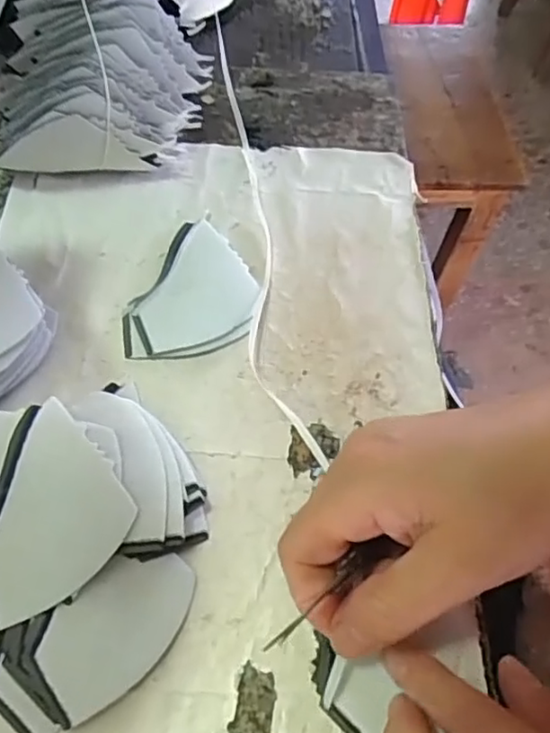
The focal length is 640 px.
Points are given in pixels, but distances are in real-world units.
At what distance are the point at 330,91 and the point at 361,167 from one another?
3.23 inches

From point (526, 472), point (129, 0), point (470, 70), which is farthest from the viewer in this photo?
point (470, 70)

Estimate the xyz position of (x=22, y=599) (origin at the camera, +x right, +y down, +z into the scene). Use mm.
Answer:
(-104, 96, 255)

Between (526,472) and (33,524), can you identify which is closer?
(526,472)

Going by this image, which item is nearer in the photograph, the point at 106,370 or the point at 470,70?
the point at 106,370

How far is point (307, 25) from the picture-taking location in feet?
1.74

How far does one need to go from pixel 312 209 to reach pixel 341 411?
0.14 metres

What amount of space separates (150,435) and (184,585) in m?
0.07

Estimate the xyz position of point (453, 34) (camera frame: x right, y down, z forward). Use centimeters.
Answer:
(26.7, -50.2, 99.7)

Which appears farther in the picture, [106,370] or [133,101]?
[133,101]

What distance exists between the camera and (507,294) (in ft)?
4.55

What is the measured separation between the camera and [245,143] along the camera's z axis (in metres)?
0.43

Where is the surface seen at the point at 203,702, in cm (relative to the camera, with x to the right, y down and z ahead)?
(-2.9, 13.3, 25.3)

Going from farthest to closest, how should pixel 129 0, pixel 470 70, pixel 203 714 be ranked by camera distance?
pixel 470 70 > pixel 129 0 > pixel 203 714

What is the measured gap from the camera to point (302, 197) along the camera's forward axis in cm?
41.1

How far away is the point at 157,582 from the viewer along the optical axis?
27.1cm

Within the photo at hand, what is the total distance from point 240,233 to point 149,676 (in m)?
0.25

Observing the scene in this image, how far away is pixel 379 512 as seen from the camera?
231 millimetres

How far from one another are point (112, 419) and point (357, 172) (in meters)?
0.24

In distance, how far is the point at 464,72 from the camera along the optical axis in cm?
93.6

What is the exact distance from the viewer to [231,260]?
37.2cm

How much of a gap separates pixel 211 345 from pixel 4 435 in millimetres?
114

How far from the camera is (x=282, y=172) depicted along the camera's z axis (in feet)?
1.38
